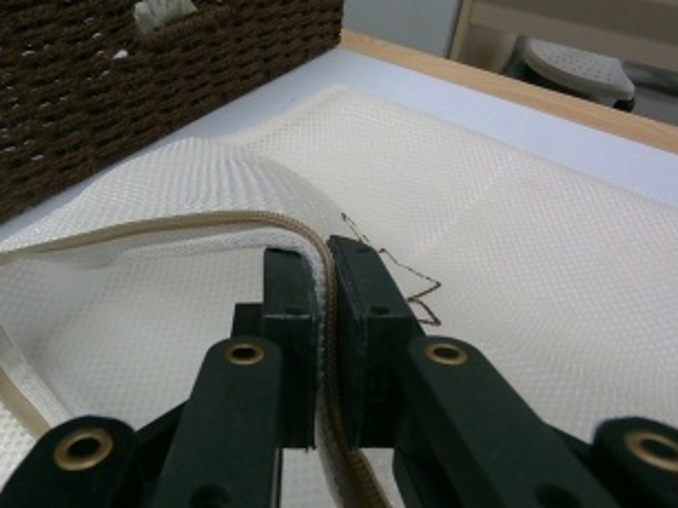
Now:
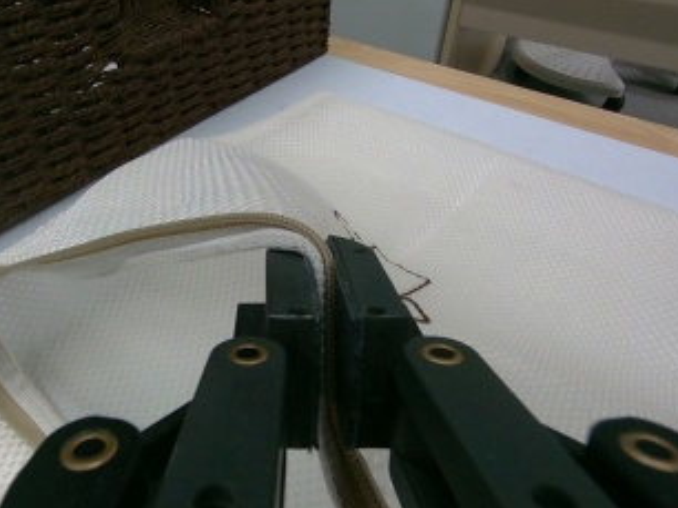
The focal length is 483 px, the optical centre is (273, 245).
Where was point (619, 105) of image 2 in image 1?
[629, 107]
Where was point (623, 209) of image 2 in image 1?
[639, 212]
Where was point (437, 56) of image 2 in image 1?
[447, 52]
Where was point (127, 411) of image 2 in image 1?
[132, 403]
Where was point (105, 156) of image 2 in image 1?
[113, 145]
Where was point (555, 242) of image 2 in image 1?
[568, 244]
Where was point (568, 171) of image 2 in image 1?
[582, 172]
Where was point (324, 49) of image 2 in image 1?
[337, 41]
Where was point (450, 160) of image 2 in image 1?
[463, 158]
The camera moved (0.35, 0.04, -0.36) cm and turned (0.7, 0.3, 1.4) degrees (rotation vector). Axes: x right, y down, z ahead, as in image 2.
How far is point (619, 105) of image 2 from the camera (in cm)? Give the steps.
In image 1: (629, 107)
Lens distortion: small
With the camera's turn undone = (629, 107) rotated by (-0.7, -0.3, -1.4) degrees = (621, 105)
Shift in x = 621 - 619 = 2 px, too small to triangulate
Depth by eye: about 148.6 cm
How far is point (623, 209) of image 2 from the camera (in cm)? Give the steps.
In image 1: (639, 212)
Lens distortion: small
With the camera's turn undone = (639, 212) rotated by (-0.7, -0.3, -1.4) degrees = (634, 209)
Shift in x = 634 - 623 = 11 px
Pixels from centre = 634 - 273 = 361 px
Depth = (focal length * move right - pixels from centre * move ahead) / shift = (483 * 0.35 - 361 * (-0.36)) / 11 = (169.05 - (-129.96)) / 11 = 299.01 / 11 = 27.2 cm
